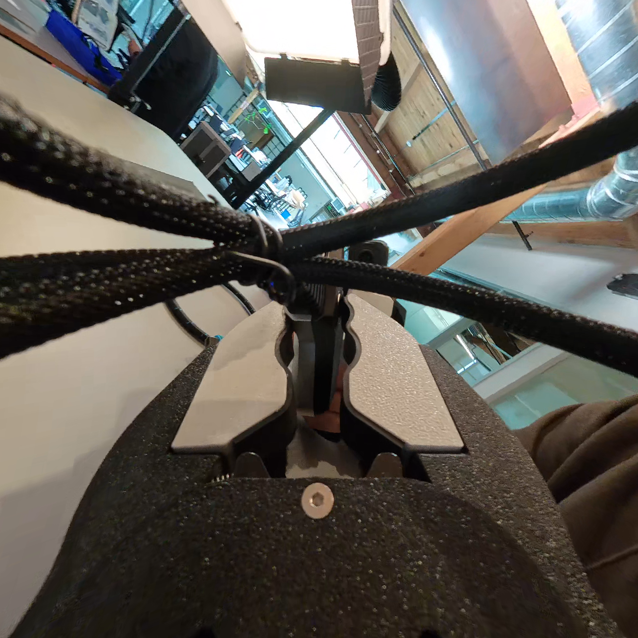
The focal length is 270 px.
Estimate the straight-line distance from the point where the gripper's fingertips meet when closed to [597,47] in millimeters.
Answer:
1944

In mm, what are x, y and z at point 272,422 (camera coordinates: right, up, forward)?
(-12, -27, 68)

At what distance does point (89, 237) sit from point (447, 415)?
25.2cm

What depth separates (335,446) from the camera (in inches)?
11.57

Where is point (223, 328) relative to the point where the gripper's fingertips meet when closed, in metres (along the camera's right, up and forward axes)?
(-0.093, -0.019, 0.118)

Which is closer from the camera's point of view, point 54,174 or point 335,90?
point 54,174

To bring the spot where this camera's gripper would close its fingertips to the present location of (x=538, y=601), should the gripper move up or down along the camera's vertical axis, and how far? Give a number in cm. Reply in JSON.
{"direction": "down", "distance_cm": 5.1}

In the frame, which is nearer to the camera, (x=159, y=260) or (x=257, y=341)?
(x=159, y=260)

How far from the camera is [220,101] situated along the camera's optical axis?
180.14 inches

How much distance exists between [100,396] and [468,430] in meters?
0.160

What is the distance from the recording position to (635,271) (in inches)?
82.03

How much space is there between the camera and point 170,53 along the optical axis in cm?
153.1

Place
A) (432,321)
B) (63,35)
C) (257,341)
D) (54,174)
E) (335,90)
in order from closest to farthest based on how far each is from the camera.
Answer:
(54,174), (257,341), (335,90), (63,35), (432,321)

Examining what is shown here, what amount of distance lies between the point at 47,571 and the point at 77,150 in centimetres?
12.7

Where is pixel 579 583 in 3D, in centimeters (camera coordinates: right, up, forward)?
(4.2, -4.3, 4.3)

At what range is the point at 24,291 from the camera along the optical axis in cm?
4.3

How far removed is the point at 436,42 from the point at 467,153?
2.167 metres

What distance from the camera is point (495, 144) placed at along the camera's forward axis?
68.59 inches

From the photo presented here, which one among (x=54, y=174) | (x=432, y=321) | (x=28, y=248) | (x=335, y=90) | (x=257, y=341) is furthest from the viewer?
(x=432, y=321)

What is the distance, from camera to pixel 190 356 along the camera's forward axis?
0.661 feet

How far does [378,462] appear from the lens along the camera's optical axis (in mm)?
59

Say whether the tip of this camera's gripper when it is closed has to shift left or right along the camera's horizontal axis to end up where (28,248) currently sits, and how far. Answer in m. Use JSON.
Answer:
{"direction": "left", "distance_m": 0.164}

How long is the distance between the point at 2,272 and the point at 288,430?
0.219 ft

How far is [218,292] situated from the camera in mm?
303

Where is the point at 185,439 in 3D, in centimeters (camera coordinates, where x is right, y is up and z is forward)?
(-3.2, -2.9, 6.4)

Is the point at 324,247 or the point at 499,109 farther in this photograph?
the point at 499,109

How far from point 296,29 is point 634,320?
264.0 centimetres
